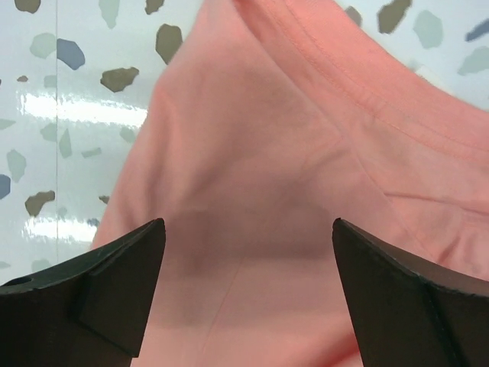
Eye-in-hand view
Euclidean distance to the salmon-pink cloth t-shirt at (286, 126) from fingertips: 0.05 metres
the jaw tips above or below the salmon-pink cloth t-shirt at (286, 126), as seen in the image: below
